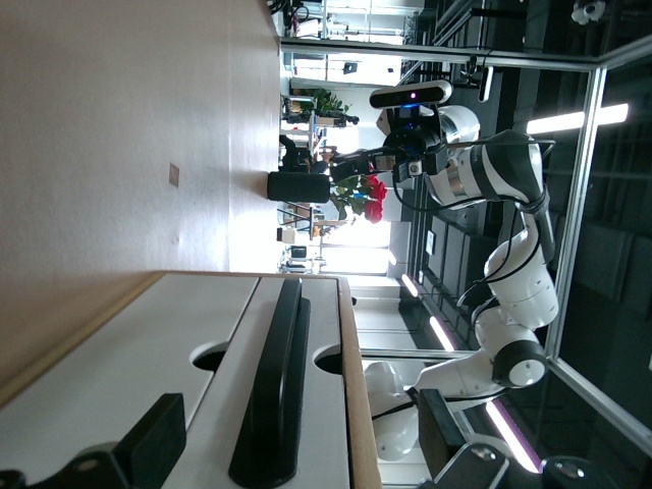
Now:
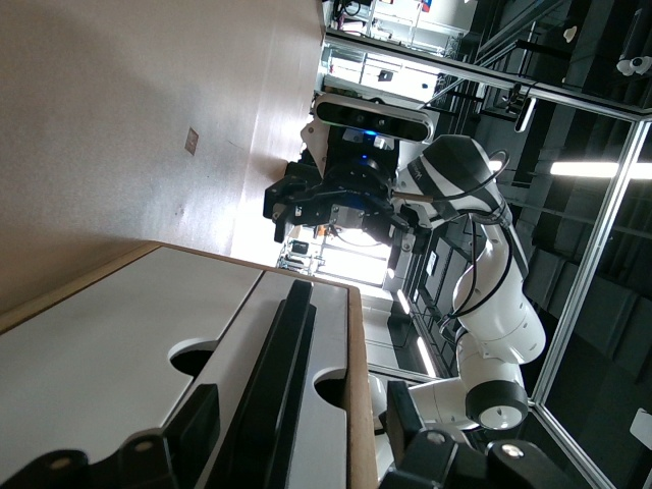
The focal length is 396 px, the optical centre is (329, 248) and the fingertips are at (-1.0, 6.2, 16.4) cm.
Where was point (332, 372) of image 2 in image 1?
[329, 349]
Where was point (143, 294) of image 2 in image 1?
[158, 316]
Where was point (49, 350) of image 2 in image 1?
[93, 373]
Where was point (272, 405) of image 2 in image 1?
[275, 375]
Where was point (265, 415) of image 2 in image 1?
[271, 386]
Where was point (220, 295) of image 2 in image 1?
[225, 305]
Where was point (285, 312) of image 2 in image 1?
[279, 308]
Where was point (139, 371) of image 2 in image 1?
[168, 375]
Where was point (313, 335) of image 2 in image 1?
[309, 323]
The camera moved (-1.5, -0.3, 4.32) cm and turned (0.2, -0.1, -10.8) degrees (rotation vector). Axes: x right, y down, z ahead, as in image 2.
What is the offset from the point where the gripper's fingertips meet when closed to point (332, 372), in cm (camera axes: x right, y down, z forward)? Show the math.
Match in image 1: (329, 349)
Lens distortion: small
Corrected for the turn = (329, 349) rotated by (-0.2, 0.1, 10.8) degrees = (311, 349)
Parallax in y = 349 - 372 = -23 px
Pixels from centre = 349 - 248 = 101 px
Depth = (focal length * move down - pixels from centre * move ahead) / parallax = (396 * (-0.3) - 101 * 4.32) / (-23) = (-118.8 - 436.32) / (-23) = -555.12 / (-23) = 24.1 cm
Right of the camera = (x - centre x) * depth / focal length = (332 - 329) * 24.1 / 396 = 0.2 cm
Down from the camera = (y - centre y) * depth / focal length = (372 - 248) * 24.1 / 396 = 7.5 cm
From the fingertips = (right, down, depth) - fingertips = (0.2, 7.5, 24.1) - (-1.0, 6.2, 16.4) = (1.2, 1.3, 7.7) cm
Between the fingers? no
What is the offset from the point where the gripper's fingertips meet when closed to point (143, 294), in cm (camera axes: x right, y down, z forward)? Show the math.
Match in image 1: (158, 316)
Lens distortion: small
Corrected for the turn = (158, 316) rotated by (-0.2, 0.1, 10.8) degrees = (149, 284)
Parallax in y = 284 - 294 = -10 px
Pixels from centre = 284 - 248 = 36 px
Depth = (focal length * move down - pixels from centre * move ahead) / parallax = (396 * (-0.3) - 36 * 4.32) / (-10) = (-118.8 - 155.52) / (-10) = -274.32 / (-10) = 27.4 cm
Right of the camera = (x - centre x) * depth / focal length = (143 - 329) * 27.4 / 396 = -12.9 cm
Down from the camera = (y - centre y) * depth / focal length = (294 - 248) * 27.4 / 396 = 3.2 cm
From the fingertips = (right, down, depth) - fingertips = (-12.9, 3.2, 27.4) - (-1.0, 6.2, 16.4) = (-11.9, -3.0, 11.0) cm
Between the fingers? no
